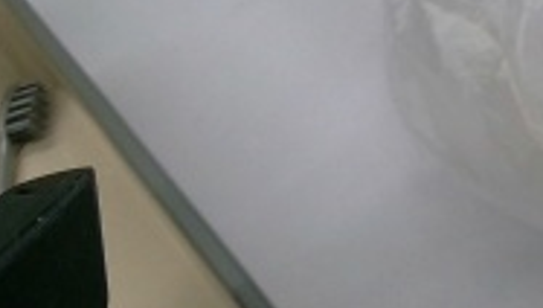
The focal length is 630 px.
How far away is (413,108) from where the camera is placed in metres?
0.222

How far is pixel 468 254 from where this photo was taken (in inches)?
7.67

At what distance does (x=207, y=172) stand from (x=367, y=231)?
0.067 m

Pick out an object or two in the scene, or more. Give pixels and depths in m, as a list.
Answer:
- toothbrush (18,117): 0.258 m

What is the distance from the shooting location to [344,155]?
0.745ft

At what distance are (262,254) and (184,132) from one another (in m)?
0.066

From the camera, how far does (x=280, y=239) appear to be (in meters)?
0.217

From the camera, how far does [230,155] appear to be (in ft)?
0.796

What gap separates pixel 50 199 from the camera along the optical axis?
0.088m

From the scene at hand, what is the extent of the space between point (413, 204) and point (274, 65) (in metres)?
0.087

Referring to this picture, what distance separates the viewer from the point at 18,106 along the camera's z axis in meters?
0.259

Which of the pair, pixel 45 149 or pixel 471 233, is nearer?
pixel 471 233

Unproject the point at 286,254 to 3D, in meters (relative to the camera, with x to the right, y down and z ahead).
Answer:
(0.005, 0.034, 0.214)

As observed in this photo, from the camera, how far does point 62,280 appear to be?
85mm

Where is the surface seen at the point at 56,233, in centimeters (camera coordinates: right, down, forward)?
(-2.8, 1.1, 8.4)

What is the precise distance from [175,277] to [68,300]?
0.132 m
